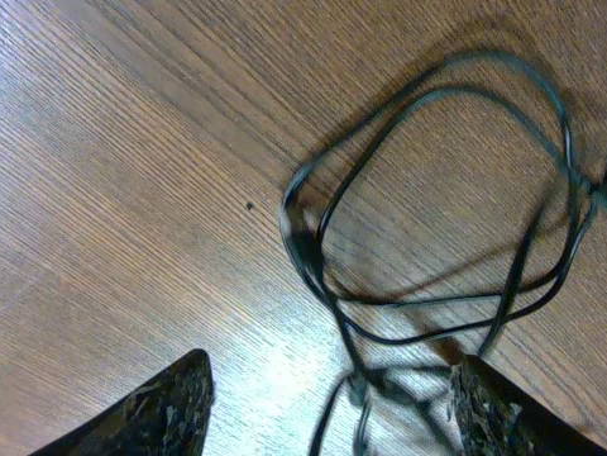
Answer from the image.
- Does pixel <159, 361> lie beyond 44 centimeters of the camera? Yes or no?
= no
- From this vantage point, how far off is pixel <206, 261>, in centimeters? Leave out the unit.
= 19.5
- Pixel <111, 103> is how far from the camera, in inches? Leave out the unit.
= 6.5
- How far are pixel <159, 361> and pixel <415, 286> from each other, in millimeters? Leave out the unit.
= 139
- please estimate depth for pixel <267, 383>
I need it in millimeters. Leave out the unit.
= 227
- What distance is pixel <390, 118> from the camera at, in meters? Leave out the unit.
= 0.161
